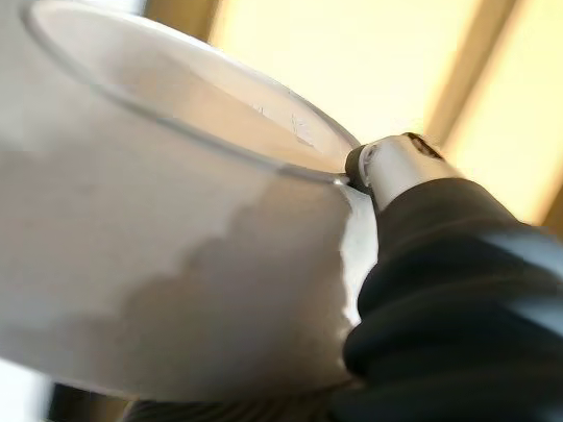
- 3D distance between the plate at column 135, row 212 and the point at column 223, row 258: 0.021 m
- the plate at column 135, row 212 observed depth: 0.069 m
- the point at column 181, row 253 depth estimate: 0.070 m
